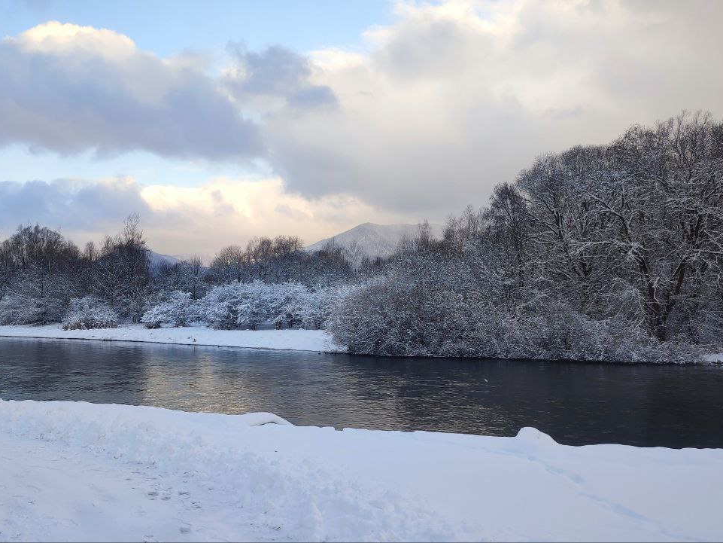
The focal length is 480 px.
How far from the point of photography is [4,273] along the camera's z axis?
186 feet

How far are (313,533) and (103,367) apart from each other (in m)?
23.8

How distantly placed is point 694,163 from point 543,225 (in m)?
9.79

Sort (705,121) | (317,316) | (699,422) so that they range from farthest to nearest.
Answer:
(317,316) > (705,121) > (699,422)

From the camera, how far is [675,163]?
3142cm

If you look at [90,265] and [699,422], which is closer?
[699,422]

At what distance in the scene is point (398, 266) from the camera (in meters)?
39.7

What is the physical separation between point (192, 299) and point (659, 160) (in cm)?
4503

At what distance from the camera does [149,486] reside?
7036 mm

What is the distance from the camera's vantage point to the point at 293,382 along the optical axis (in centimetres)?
2100

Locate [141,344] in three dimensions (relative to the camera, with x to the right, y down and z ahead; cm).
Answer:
(-1847, 612, 3858)

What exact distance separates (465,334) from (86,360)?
77.9 feet

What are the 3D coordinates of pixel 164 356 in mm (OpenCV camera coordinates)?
(-12903, 5564, 30251)

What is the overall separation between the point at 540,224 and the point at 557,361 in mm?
11949

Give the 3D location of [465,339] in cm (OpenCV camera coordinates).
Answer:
(668, 442, 3183)

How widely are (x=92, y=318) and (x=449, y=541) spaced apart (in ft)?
166

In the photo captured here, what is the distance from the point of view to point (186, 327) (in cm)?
4707

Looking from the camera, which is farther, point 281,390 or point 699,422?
point 281,390

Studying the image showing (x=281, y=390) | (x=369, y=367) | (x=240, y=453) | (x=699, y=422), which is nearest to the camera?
(x=240, y=453)

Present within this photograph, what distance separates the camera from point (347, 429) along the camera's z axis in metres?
10.9

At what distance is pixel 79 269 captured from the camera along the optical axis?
57807 millimetres

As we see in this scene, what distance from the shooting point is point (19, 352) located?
31.4 m
